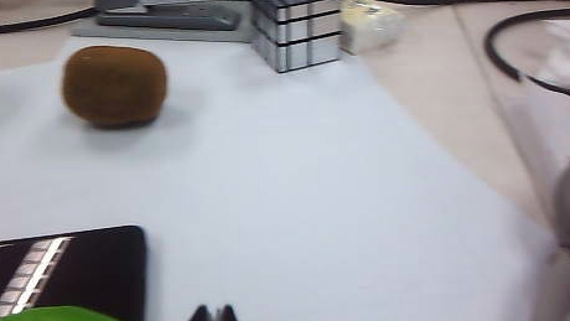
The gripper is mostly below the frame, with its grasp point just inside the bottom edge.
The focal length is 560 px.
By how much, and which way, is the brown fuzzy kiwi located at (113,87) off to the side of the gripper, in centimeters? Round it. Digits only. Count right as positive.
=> -10
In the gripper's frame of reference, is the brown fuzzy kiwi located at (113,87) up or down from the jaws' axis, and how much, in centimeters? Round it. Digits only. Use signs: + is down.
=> 11
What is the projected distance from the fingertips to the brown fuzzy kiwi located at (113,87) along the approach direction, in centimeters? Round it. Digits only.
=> 25
